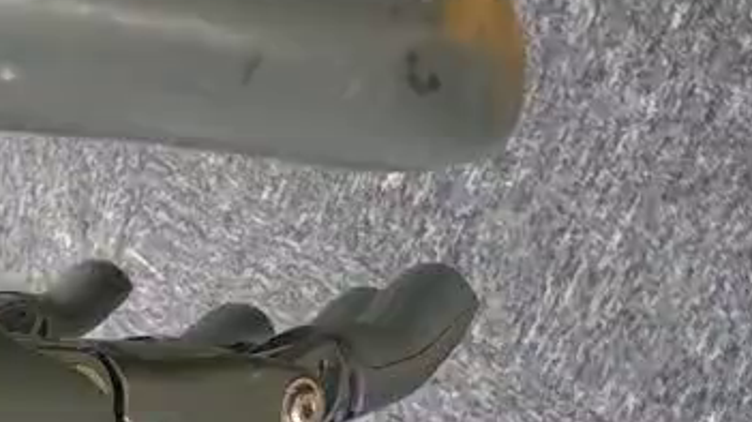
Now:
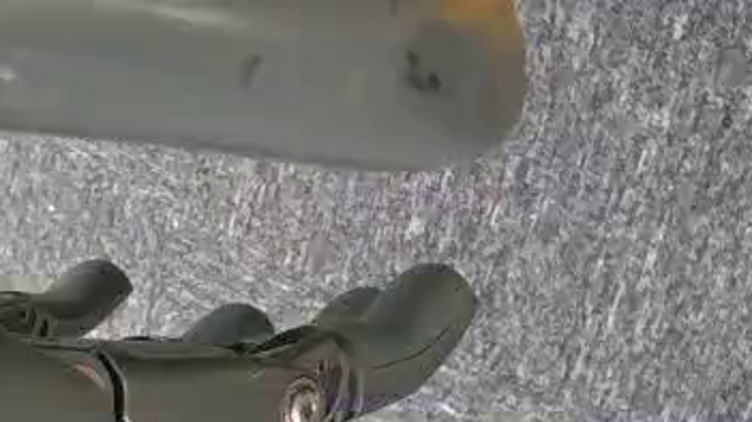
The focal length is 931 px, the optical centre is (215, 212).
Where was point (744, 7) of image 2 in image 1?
[745, 5]
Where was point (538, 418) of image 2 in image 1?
[487, 377]
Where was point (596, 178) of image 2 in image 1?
[575, 155]
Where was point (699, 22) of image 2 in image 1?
[698, 13]
